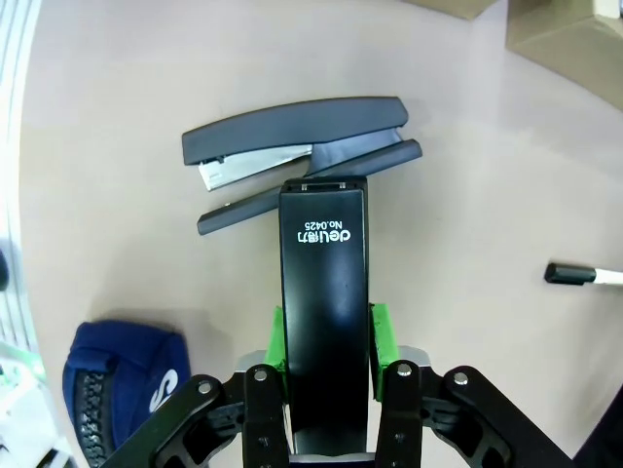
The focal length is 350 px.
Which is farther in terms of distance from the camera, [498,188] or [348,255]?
[498,188]

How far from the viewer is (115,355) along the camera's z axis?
17.5 cm

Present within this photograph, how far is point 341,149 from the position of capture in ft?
0.551

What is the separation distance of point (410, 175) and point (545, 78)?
0.391 ft

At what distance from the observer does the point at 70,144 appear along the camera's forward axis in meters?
0.189

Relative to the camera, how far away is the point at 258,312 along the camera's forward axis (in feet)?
0.730

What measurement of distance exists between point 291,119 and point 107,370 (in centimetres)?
16.5

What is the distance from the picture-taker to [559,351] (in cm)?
24.0

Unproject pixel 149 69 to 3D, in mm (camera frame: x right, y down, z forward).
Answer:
(-96, -101, 178)

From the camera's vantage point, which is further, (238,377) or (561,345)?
(561,345)

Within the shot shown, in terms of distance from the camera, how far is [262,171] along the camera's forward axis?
0.581 feet

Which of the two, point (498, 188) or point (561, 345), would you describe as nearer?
point (498, 188)

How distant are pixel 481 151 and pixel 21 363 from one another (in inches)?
24.86

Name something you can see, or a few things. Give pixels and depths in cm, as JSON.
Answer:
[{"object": "black stapler", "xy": [292, 126], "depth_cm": 16.5}, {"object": "navy blue zip pouch", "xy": [114, 382], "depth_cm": 16.5}, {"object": "slim black-and-white marker", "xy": [585, 276], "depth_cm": 20.8}]

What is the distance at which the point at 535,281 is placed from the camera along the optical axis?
0.220 meters

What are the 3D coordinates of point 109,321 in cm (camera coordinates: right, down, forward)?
(-13.5, 5.4, 20.8)

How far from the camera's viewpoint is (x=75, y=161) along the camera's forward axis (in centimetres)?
19.2

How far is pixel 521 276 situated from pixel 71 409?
30.3cm
